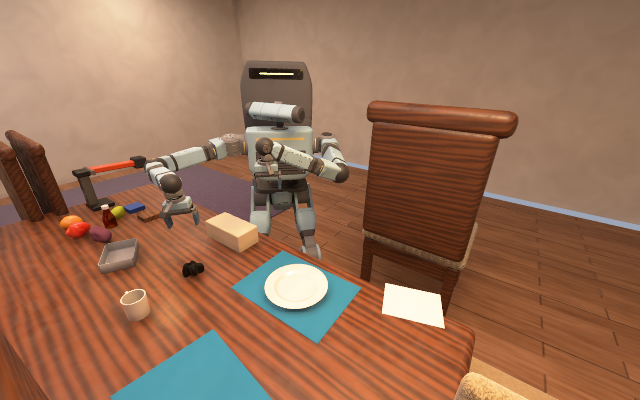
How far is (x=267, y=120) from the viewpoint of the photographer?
166.7 cm

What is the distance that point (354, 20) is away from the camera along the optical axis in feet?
14.260

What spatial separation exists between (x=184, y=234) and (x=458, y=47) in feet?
13.493

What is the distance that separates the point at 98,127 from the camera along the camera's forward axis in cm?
421.1

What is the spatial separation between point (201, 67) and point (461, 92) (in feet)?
15.327

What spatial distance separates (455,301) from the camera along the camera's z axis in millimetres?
2111

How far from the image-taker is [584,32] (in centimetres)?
299.9

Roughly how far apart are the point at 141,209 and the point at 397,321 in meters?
1.623

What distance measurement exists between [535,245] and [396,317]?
2.687 meters

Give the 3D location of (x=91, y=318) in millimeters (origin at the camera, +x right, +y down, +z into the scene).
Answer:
(-818, 424, 971)

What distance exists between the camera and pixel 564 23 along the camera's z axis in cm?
306.1

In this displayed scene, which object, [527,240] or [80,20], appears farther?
[80,20]

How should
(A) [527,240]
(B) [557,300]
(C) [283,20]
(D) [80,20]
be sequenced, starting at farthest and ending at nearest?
(C) [283,20]
(D) [80,20]
(A) [527,240]
(B) [557,300]

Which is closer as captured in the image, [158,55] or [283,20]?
[158,55]

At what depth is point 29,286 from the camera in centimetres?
110.5

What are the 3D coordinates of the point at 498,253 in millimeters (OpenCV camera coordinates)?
(1771, 531, 2692)

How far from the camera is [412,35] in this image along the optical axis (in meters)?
3.955

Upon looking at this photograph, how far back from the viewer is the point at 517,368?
1638mm

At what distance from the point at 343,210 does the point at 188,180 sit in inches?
98.81

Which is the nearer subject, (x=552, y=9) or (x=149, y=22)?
(x=552, y=9)

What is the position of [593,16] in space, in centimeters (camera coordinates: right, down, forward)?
(294.8, -197.8, 292.3)

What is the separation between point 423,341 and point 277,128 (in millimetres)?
1249

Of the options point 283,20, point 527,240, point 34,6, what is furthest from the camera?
point 283,20
